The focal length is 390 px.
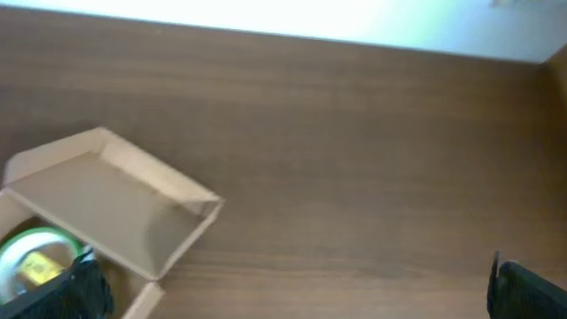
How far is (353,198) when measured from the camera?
599mm

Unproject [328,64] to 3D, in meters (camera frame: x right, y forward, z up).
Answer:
(0.083, 0.699, 0.171)

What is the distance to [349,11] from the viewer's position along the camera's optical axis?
656 millimetres

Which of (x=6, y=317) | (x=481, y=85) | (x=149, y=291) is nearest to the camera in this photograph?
(x=6, y=317)

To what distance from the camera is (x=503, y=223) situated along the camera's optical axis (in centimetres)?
62.3

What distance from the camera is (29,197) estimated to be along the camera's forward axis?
0.436 meters

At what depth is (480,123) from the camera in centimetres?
70.1

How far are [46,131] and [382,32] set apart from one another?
56.9 centimetres

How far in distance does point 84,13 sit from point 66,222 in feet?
1.319

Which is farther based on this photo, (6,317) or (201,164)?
(201,164)

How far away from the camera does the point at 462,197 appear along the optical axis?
63.1 centimetres

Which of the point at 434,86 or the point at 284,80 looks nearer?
the point at 284,80

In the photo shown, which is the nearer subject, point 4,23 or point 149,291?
point 149,291

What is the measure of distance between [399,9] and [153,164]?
1.539 feet

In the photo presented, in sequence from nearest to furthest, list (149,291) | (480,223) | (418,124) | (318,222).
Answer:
1. (149,291)
2. (318,222)
3. (480,223)
4. (418,124)

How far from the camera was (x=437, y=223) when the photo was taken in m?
0.604

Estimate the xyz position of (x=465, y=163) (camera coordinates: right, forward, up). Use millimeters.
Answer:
(312, 658, -6)

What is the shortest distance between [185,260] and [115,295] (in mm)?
90

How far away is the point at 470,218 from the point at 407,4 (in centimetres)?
36.7

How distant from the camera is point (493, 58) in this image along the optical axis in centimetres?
77.4

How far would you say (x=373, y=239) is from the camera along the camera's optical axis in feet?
1.895

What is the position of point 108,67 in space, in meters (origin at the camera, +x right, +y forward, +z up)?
(-0.276, 0.625, 0.146)

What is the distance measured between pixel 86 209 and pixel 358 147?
1.299 feet
